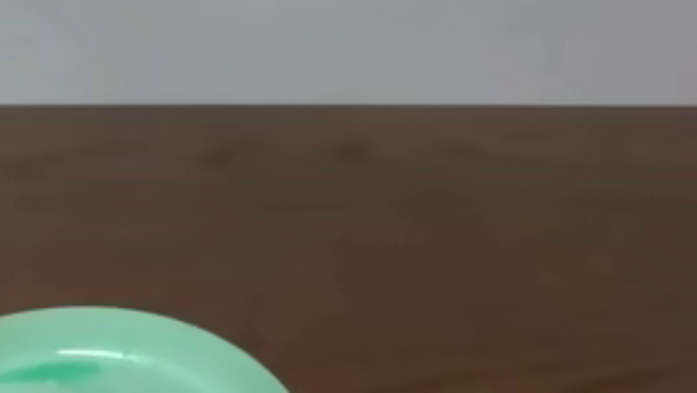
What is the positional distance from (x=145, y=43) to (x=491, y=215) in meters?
0.274

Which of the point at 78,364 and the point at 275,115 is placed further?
the point at 275,115

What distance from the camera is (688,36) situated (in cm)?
64.7

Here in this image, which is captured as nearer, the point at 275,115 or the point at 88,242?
the point at 88,242

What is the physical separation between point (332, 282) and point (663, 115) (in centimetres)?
35.0

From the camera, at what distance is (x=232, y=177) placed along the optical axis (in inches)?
20.55

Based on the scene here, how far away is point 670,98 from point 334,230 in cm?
33.0

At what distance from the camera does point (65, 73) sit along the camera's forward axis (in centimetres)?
58.3

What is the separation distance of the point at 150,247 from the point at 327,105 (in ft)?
0.764

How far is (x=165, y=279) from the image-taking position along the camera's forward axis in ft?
1.363

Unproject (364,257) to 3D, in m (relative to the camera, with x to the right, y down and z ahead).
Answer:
(0.007, 0.034, 0.454)

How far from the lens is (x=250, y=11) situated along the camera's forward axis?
0.585m

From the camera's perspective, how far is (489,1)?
2.001 ft

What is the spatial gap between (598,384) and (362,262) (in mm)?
131

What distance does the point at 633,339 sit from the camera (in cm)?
41.4

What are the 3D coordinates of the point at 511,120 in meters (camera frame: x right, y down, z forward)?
(0.116, -0.056, 0.631)

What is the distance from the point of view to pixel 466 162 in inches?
22.33

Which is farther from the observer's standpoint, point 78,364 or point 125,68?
point 125,68

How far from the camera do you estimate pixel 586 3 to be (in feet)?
2.043

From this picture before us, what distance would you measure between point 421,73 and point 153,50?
7.94 inches

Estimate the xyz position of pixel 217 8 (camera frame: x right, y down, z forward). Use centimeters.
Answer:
(-9.5, -13.6, 58.0)
